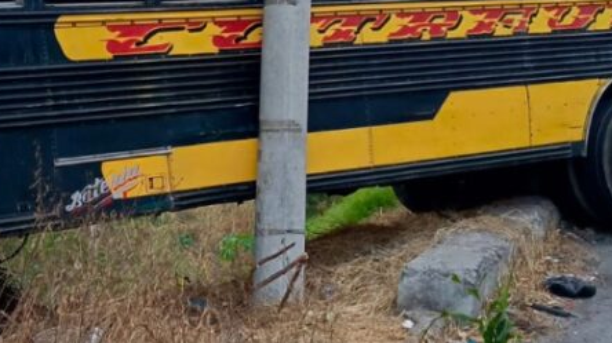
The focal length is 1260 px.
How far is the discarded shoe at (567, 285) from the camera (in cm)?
791.4
